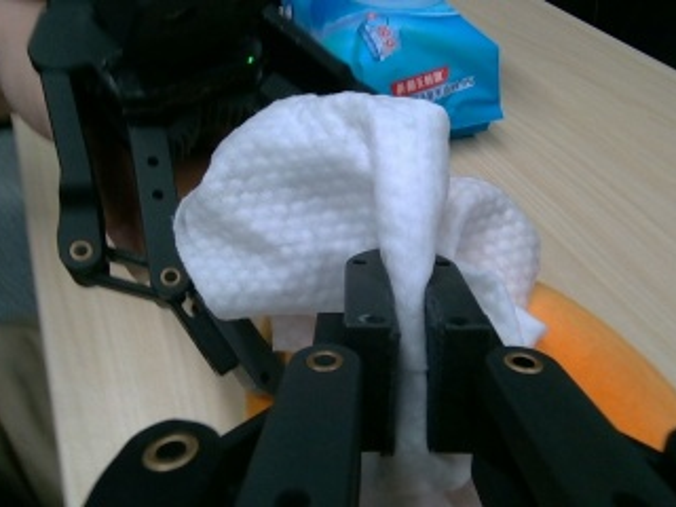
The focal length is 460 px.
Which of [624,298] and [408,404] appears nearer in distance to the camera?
[408,404]

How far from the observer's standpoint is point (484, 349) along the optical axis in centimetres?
7.3

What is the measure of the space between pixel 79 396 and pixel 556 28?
585 millimetres

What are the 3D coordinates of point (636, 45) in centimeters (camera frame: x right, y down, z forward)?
(96.4, -67.1, 144.1)

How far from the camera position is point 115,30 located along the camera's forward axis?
131 mm

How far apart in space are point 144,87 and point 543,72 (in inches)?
16.73

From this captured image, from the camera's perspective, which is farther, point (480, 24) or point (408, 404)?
point (480, 24)

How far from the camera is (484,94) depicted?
33.1 cm

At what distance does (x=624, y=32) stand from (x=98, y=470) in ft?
5.867

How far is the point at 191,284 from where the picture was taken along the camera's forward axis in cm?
11.5

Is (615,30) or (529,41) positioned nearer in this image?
(529,41)

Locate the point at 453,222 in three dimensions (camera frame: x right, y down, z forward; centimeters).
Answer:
(2.8, -0.7, 10.9)

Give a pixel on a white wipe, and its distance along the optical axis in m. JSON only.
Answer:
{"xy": [326, 199], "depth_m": 0.101}

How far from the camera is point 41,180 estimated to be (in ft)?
0.979

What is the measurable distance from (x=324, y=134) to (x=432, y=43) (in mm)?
256

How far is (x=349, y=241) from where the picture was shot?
0.104m

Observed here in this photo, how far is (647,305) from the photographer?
0.853ft

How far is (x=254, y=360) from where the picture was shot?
10.4 centimetres
